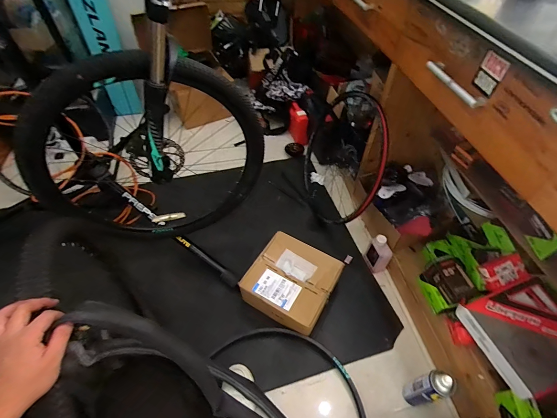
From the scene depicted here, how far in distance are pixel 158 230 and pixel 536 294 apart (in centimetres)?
123.2

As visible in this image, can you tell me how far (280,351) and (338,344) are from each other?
21.1cm

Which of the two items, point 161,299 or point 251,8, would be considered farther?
point 251,8

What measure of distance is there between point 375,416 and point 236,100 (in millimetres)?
1045

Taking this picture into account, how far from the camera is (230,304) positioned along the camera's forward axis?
3.695ft

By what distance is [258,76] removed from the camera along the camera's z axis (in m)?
1.978

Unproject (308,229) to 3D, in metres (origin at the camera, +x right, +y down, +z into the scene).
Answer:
(0.151, 0.103, 1.498)

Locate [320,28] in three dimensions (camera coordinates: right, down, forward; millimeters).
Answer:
(260, -1108, 1871)

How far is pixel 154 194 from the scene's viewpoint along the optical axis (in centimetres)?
130.7

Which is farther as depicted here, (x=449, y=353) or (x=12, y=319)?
(x=449, y=353)

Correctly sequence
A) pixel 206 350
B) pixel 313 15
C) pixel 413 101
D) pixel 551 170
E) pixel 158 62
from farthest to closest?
pixel 313 15
pixel 413 101
pixel 206 350
pixel 158 62
pixel 551 170

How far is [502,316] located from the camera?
84.4cm

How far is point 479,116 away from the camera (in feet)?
2.184

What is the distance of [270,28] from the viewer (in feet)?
6.525

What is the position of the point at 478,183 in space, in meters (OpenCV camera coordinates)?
(0.691, -0.087, 1.030)

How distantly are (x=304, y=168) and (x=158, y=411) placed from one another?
1.222 meters

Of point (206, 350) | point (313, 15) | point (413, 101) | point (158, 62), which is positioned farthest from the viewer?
point (313, 15)

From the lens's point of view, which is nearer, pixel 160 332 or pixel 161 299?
pixel 160 332

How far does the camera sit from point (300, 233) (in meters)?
1.500

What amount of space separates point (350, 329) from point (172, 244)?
73.3 centimetres

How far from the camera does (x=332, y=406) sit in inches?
35.65

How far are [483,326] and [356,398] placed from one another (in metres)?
0.433

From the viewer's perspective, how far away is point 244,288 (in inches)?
40.34
